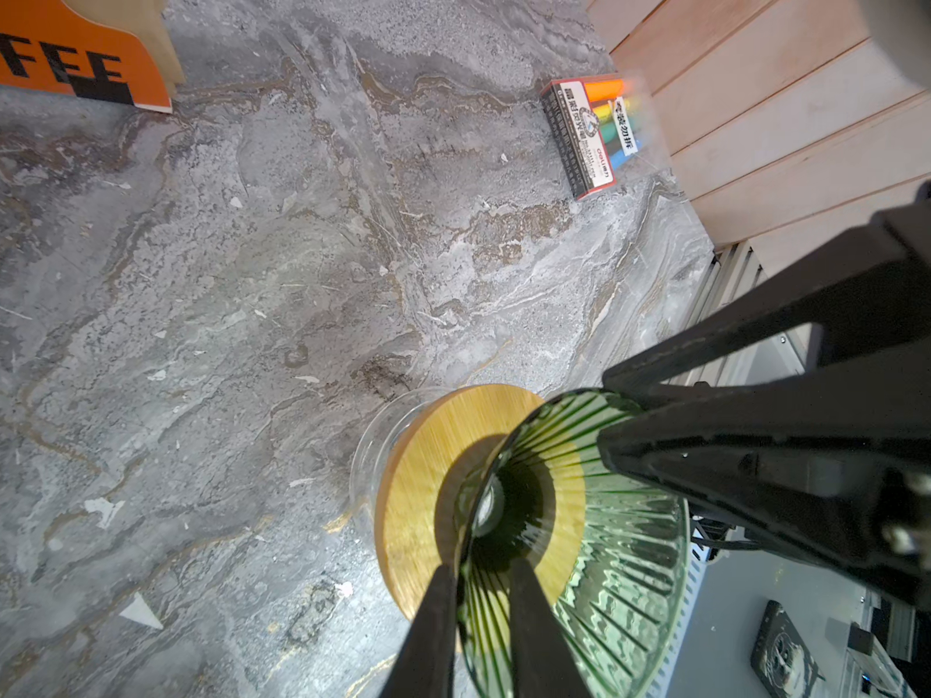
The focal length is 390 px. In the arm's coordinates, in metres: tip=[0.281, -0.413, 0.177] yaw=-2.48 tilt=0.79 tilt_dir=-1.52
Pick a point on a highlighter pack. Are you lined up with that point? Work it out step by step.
Highlighter pack: at (594, 132)
Where the gripper would land if lowered vertically: (402, 532)
Error right in the image ~ 0.199 m
Error up in the image ~ 0.280 m
Image right, in the arm's axes = (cos(yaw), sin(yaw)) = (cos(-2.48), sin(-2.48)) = (-0.789, -0.614)
Image up, in the arm's axes = (-sin(yaw), cos(yaw)) = (0.614, -0.789)
Move = error right * image right + error up * image up = 0.199 * (-0.789, -0.614) + 0.280 * (0.614, -0.789) = (0.015, -0.343) m
Goal = tip + move = (0.281, -0.413) + (0.015, -0.343) = (0.296, -0.756) m
Distance to move = sqrt(0.015**2 + (-0.343)**2) = 0.343 m
Lined up (within 0.02 m)? 0.343 >= 0.02, so no
